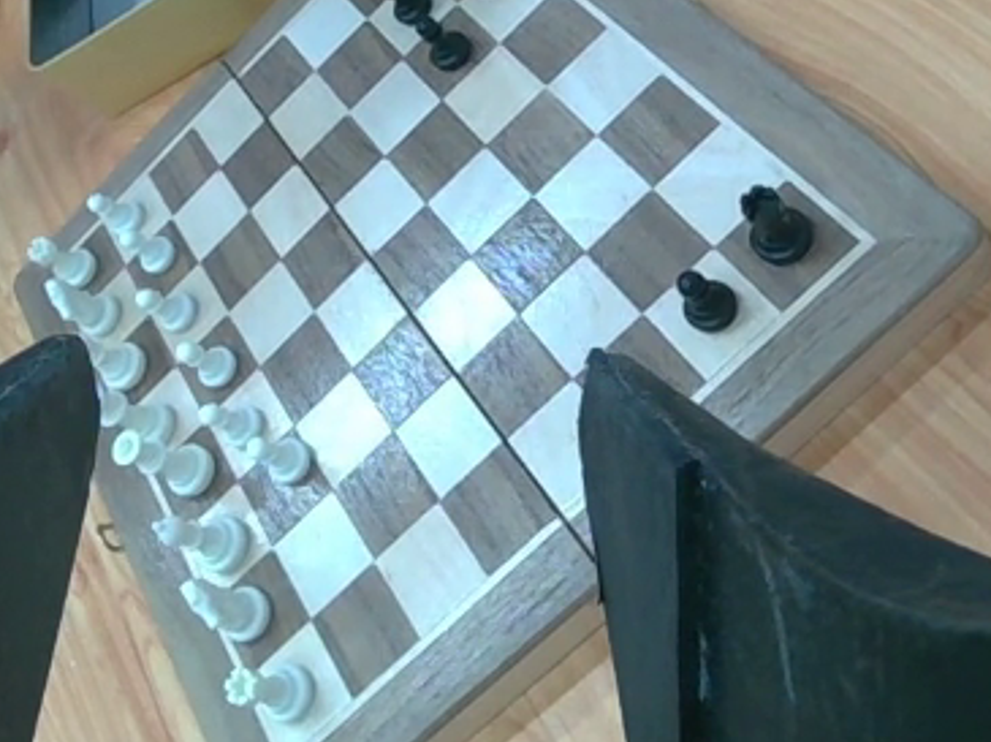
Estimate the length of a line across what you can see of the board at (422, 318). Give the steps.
Actual size: about 28.4 cm
Edges: (139, 575), (735, 35)
Apparent size = sqrt((735 - 139)^2 + (575 - 35)^2) = 804 px
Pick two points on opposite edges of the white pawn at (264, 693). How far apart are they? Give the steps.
Actual size: about 2.8 cm
Edges: (226, 693), (313, 693)
Apparent size = 313 - 226 = 87 px
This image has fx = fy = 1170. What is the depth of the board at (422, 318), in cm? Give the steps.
Distance = focal length * actual size / apparent size = 1170 * 28.4 / 804 = 41.3 cm
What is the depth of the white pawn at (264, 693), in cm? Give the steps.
Distance = focal length * actual size / apparent size = 1170 * 2.8 / 87 = 37.7 cm
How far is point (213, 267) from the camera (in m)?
0.471
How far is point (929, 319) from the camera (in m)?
0.329
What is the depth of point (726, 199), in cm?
36.2
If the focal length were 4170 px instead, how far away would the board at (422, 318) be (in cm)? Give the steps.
Distance = focal length * actual size / apparent size = 4170 * 28.4 / 804 = 147.3 cm
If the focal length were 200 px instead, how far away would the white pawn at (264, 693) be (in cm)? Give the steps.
Distance = focal length * actual size / apparent size = 200 * 2.8 / 87 = 6.4 cm
